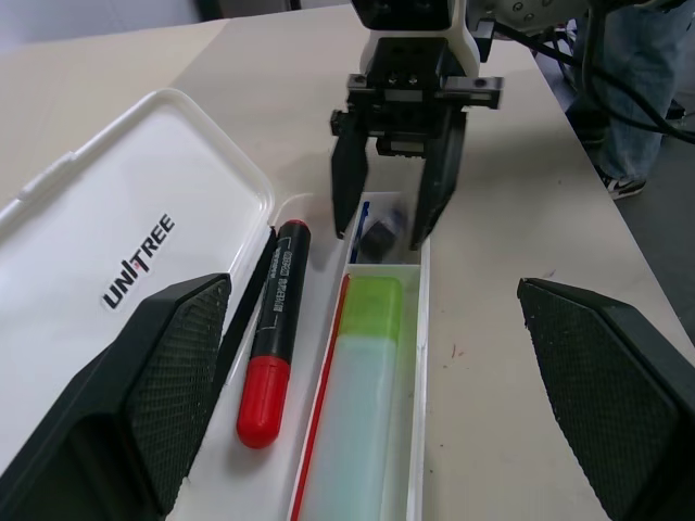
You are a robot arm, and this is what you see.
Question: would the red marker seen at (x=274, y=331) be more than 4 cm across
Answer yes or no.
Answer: No.

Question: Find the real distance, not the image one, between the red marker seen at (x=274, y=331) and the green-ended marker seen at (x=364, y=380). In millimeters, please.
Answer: About 41 mm.

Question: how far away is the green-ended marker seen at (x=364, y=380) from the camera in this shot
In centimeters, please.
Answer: About 16.9 cm.

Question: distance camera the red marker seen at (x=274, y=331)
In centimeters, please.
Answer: About 17.4 cm.

